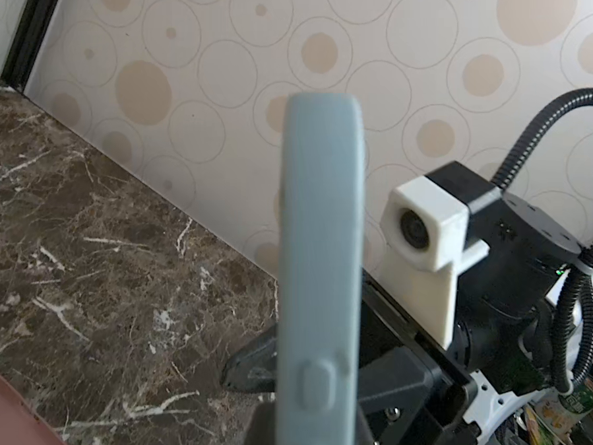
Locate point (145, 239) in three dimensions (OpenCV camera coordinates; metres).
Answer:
(-0.211, 0.020, 0.631)

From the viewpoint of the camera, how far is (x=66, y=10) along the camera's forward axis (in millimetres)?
733

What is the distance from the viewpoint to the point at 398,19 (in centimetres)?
64.0

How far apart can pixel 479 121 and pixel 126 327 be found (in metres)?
0.561

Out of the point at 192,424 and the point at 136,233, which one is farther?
the point at 136,233

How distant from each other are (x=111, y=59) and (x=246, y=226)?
0.358m

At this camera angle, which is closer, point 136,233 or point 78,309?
point 78,309

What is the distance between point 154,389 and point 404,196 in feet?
1.237

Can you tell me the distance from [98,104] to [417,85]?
554mm

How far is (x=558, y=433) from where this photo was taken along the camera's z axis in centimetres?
87.5

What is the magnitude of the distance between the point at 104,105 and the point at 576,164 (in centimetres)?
78.9

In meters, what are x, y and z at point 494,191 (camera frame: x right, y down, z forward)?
(0.091, -0.014, 0.201)

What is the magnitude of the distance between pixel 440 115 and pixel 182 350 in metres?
0.486

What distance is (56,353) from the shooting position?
17.54 inches

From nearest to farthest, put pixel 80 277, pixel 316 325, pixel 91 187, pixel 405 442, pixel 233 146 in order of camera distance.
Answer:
pixel 316 325 < pixel 405 442 < pixel 80 277 < pixel 91 187 < pixel 233 146

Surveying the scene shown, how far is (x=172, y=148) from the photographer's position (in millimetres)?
785

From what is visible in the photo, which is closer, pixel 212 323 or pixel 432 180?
pixel 432 180

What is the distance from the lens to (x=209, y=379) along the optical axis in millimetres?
527

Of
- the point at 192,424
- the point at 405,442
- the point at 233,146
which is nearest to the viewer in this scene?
the point at 405,442

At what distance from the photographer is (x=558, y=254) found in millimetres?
259

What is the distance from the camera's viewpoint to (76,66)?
76.5cm

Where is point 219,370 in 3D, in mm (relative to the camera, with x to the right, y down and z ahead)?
(-90, 160, 545)

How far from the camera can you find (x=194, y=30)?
0.703 metres
